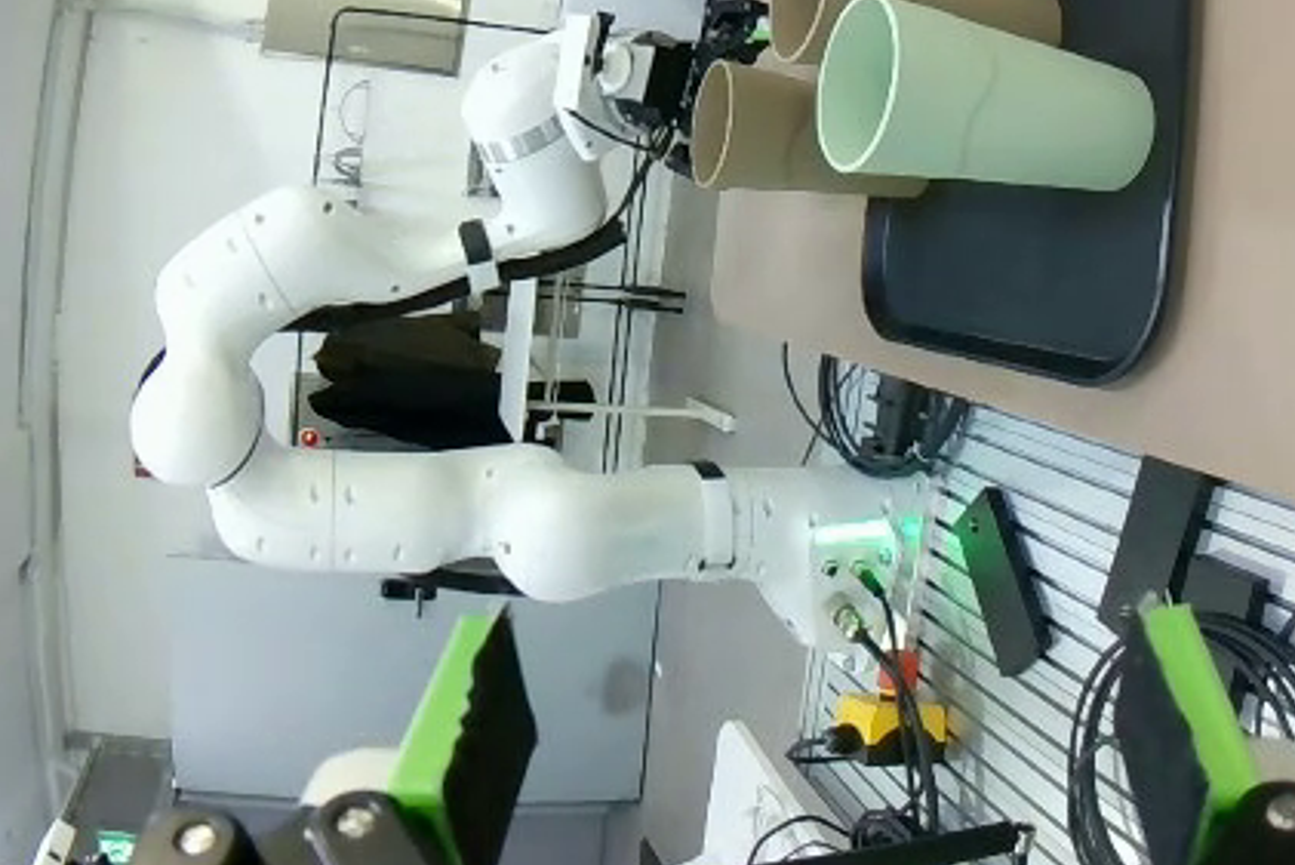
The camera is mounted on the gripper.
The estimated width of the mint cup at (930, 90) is 7.2 cm.
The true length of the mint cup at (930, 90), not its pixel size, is 17.4 cm.
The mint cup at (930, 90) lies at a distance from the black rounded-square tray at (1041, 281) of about 19.1 cm.
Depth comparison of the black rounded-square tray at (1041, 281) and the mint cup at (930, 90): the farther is the black rounded-square tray.
